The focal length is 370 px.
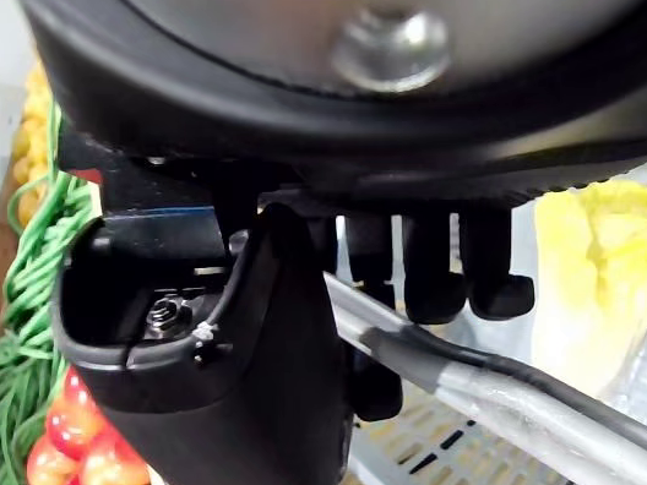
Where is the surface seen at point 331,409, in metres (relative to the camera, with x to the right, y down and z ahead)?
(0.002, 0.036, 0.079)

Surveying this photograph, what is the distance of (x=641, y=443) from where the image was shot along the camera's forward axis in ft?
0.18

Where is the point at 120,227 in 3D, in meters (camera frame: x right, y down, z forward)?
(-0.033, -0.002, 0.065)

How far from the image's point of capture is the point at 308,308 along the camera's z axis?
0.07 m

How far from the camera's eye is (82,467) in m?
0.27

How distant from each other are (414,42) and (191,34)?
25mm

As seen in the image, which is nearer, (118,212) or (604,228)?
(118,212)

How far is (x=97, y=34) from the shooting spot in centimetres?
4.4

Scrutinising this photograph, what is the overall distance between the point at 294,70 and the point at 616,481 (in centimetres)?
7.9

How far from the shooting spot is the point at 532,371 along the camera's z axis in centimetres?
6.6

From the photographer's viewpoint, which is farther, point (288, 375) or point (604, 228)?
point (604, 228)

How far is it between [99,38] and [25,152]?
76.4cm

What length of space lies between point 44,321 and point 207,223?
55.1 cm

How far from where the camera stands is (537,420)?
0.06 m

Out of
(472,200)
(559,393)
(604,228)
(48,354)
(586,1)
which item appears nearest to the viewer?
(586,1)

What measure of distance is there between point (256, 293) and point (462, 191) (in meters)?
0.04

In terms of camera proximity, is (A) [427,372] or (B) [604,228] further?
(B) [604,228]

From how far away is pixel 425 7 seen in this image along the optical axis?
0.04 metres

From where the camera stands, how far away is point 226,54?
1.77 inches

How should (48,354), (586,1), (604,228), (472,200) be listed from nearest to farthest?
(586,1) → (472,200) → (604,228) → (48,354)

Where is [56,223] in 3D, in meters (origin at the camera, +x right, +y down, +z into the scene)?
(-0.332, -0.022, 0.500)

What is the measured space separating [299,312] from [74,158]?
4.5cm

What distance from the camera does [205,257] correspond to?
0.213ft
